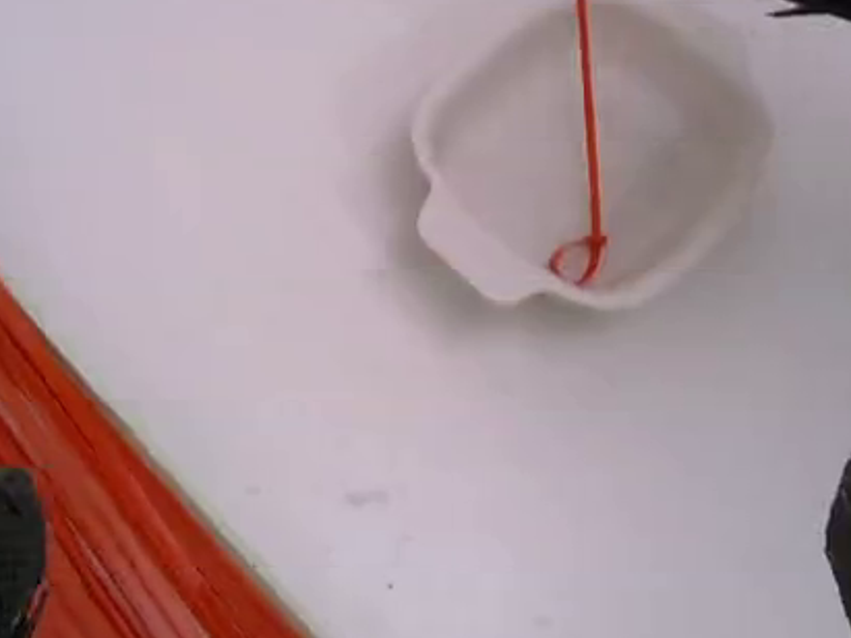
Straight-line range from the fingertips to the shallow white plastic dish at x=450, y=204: 25.4 centimetres.
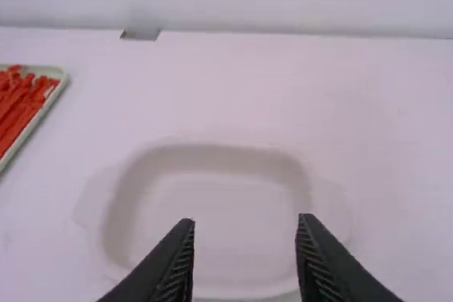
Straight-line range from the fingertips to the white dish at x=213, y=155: 24.2 centimetres.
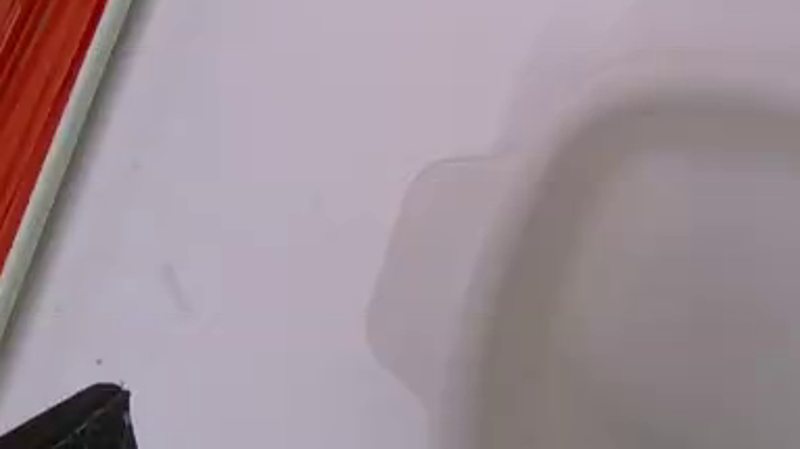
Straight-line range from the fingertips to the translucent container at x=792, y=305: 15.6 centimetres.
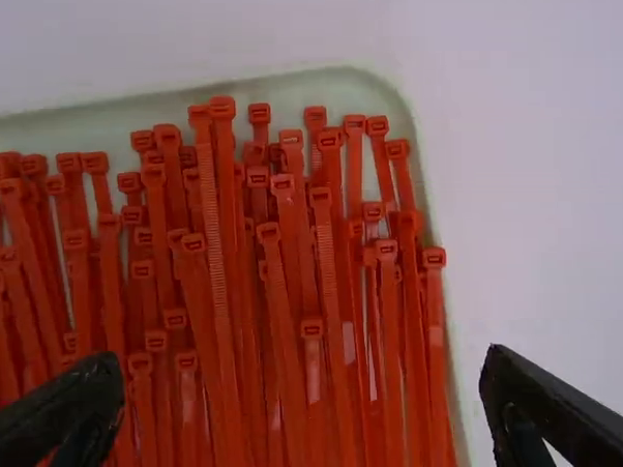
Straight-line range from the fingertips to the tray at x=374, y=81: 12.7 centimetres.
